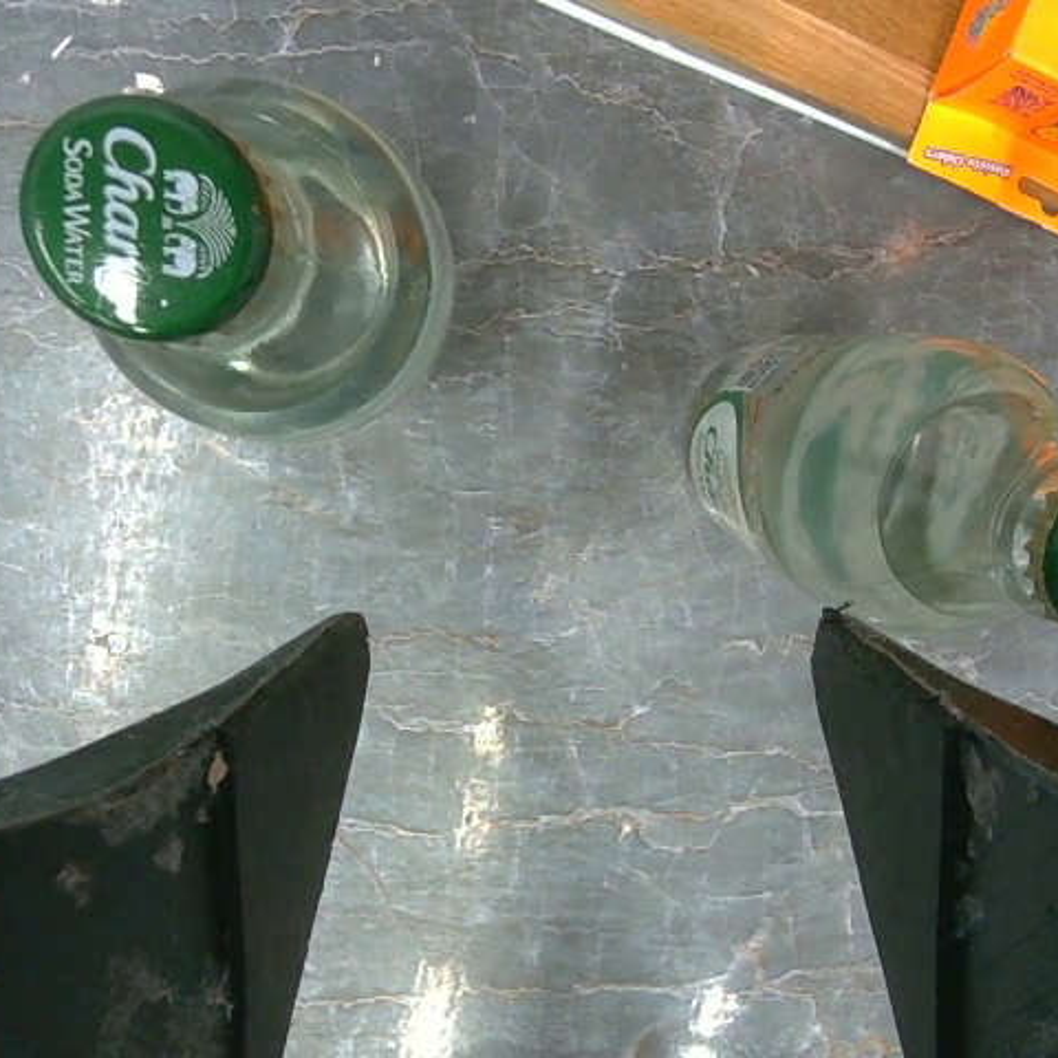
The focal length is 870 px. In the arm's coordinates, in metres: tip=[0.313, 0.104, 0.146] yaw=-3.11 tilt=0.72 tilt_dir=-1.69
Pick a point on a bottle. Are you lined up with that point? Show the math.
Bottle: at (904, 472)
Where the gripper would land if it went straight down: (534, 517)
Gap right in the image ≈ 0.058 m
Gap up in the image ≈ 0.026 m
Image right, in the arm's axes = (cos(yaw), sin(yaw)) = (cos(-3.11), sin(-3.11)) = (-1.000, -0.032)
Image up, in the arm's axes = (-sin(yaw), cos(yaw)) = (0.032, -1.000)
Move = gap right * image right + gap up * image up = 0.058 * (-1.000, -0.032) + 0.026 * (0.032, -1.000) = (-0.057, -0.028) m
Target = tip + move = (0.313, 0.104) + (-0.057, -0.028) = (0.256, 0.076) m
Distance to move = sqrt((-0.057)^2 + (-0.028)^2) = 0.064 m
Lined up (within 0.02 m)? 0.064 >= 0.02, so no
